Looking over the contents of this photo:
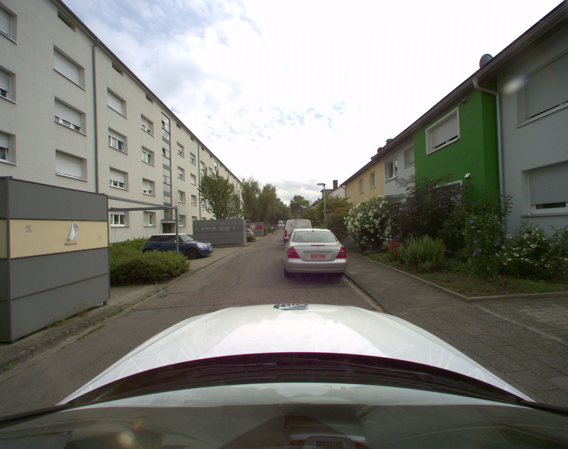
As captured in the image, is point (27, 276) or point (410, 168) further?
point (410, 168)

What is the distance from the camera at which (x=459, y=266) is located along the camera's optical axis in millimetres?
5693

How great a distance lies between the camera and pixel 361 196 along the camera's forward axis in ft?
63.1

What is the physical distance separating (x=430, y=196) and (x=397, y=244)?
1934 mm

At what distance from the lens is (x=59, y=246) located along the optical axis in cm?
354

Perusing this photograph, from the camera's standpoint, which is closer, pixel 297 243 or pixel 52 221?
pixel 52 221

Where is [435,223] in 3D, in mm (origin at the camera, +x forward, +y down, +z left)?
(7407, -4, -5157)

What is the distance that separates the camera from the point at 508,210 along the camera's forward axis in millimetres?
6687

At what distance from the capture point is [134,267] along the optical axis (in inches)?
240

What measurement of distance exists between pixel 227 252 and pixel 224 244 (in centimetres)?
564

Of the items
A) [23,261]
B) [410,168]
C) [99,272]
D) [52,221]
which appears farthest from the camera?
[410,168]

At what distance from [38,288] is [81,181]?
43.6 ft

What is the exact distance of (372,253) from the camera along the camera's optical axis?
860 centimetres

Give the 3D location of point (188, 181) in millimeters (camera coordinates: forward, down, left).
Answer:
(27088, -5204, 12710)

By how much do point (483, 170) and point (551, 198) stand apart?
5.64 feet

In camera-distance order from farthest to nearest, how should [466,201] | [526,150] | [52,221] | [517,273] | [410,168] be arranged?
[410,168], [466,201], [526,150], [517,273], [52,221]

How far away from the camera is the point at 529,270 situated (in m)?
4.83

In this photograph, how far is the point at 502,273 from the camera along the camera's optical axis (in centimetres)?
519

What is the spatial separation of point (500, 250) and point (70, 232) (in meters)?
9.01

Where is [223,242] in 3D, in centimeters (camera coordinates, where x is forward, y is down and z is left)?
(1910, 172, 583)

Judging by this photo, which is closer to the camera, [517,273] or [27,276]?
[27,276]

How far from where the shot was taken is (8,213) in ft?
9.67

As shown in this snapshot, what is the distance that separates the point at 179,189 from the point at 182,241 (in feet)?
50.5
